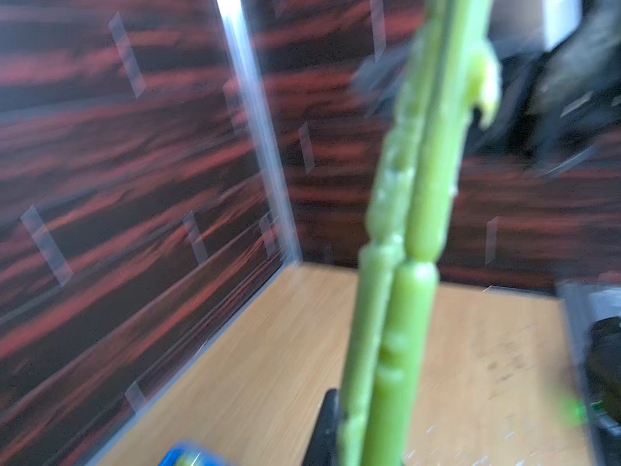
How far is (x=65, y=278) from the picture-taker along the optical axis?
514 mm

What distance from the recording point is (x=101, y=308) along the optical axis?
0.56 m

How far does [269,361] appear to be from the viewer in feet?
2.14

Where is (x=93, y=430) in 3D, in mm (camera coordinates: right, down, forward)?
(-353, 304, 569)

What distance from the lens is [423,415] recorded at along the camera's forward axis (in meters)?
0.48

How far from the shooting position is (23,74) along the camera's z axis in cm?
45.4

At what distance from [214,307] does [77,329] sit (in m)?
0.27

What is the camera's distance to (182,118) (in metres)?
0.65

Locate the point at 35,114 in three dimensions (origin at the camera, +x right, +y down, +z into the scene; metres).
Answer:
(-0.367, -0.150, 0.467)

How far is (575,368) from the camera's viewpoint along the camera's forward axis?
476mm

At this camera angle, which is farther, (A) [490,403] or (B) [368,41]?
(B) [368,41]

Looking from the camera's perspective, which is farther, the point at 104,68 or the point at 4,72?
the point at 104,68

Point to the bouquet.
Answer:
(401,307)

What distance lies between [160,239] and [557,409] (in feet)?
2.36

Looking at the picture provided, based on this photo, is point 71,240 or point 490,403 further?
point 71,240

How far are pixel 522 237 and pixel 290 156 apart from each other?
57.3 centimetres

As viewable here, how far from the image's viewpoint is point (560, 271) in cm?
60.8

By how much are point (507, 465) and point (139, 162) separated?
0.72 metres
